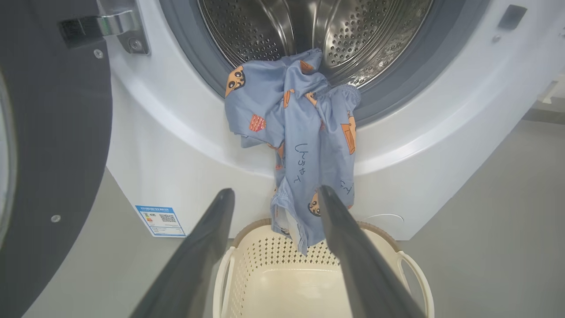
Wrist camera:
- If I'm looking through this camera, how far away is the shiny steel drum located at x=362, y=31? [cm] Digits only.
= 54.6
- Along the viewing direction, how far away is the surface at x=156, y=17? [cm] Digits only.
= 21.7
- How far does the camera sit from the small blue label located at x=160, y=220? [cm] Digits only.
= 42.4
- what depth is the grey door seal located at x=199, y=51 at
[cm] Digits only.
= 23.7
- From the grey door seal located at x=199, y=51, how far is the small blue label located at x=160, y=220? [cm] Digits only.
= 33.2
